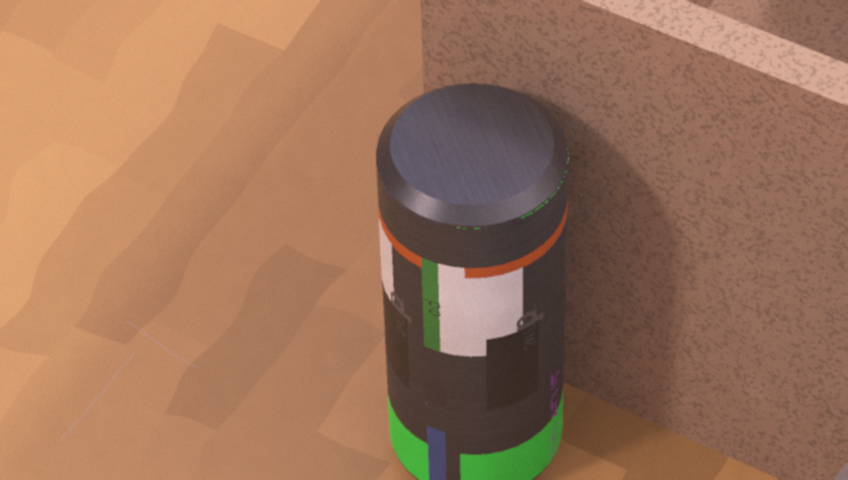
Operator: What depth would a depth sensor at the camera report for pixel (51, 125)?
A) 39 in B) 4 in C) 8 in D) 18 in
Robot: A) 39 in
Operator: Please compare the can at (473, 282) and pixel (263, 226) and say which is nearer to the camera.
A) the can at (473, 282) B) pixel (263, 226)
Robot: A) the can at (473, 282)
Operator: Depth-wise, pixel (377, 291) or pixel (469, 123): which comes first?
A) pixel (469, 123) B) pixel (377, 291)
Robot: A) pixel (469, 123)
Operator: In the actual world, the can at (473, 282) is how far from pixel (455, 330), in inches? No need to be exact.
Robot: 1 in
